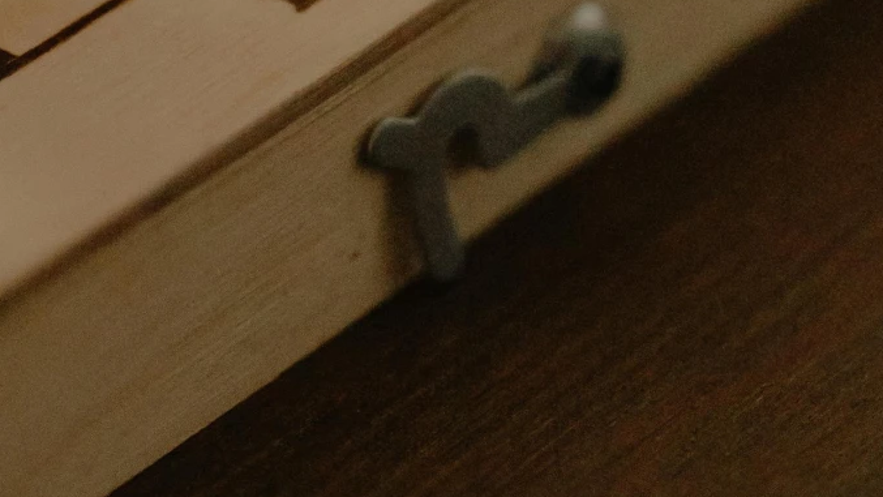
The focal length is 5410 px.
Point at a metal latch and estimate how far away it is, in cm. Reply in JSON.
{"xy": [493, 124], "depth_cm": 34.2}
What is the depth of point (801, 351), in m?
0.335
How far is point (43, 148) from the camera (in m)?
0.330
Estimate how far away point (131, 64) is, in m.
0.337
